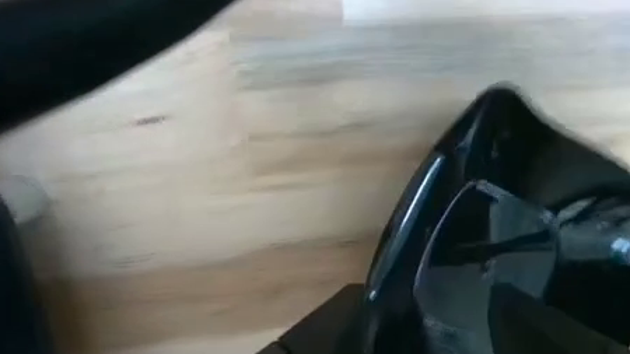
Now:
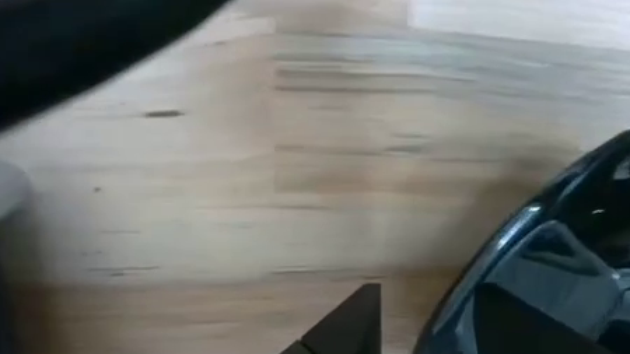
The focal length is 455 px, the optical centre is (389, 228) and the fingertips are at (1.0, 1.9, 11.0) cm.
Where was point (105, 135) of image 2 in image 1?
[104, 143]
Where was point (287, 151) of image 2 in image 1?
[259, 141]
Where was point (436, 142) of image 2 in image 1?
[382, 117]
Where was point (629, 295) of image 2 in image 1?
[564, 230]
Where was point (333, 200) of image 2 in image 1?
[304, 179]
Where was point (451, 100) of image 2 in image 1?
[389, 80]
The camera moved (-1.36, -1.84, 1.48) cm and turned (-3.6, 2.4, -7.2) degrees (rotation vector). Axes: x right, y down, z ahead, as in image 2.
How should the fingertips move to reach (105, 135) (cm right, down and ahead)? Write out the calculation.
Match in image 1: (104, 143)
Lens distortion: small
Without the rotation = (104, 143) rotated by (3.6, -2.4, 7.2) degrees = (87, 72)
Parallax in y = 72 - 135 = -63 px
Pixels from centre = 72 - 228 = -156 px
Depth = (focal length · move down - pixels from centre · move ahead) / parallax = (455 · (-1.84) - (-156) · 1.48) / (-63) = (-837.2 - (-230.88)) / (-63) = -606.32 / (-63) = 9.6 cm
Right of the camera = (x - centre x) · depth / focal length = (105 - 389) · 9.6 / 455 = -6.0 cm
Down from the camera = (y - centre y) · depth / focal length = (135 - 228) · 9.6 / 455 = -2.0 cm
Offset = (right, down, depth) - fingertips = (-6.0, -2.0, 9.6) - (1.0, 1.9, 11.0) = (-7.0, -3.9, -1.4) cm
Between the fingers? no
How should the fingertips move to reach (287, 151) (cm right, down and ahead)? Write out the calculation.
Match in image 1: (259, 141)
Lens distortion: small
Without the rotation = (259, 141) rotated by (3.6, -2.4, 7.2) degrees = (250, 92)
Parallax in y = 92 - 151 = -59 px
Pixels from centre = 92 - 228 = -136 px
Depth = (focal length · move down - pixels from centre · move ahead) / parallax = (455 · (-1.84) - (-136) · 1.48) / (-59) = (-837.2 - (-201.28)) / (-59) = -635.92 / (-59) = 10.8 cm
Right of the camera = (x - centre x) · depth / focal length = (287 - 389) · 10.8 / 455 = -2.4 cm
Down from the camera = (y - centre y) · depth / focal length = (151 - 228) · 10.8 / 455 = -1.8 cm
Offset = (right, down, depth) - fingertips = (-2.4, -1.8, 10.8) - (1.0, 1.9, 11.0) = (-3.4, -3.7, -0.2) cm
Between the fingers? no
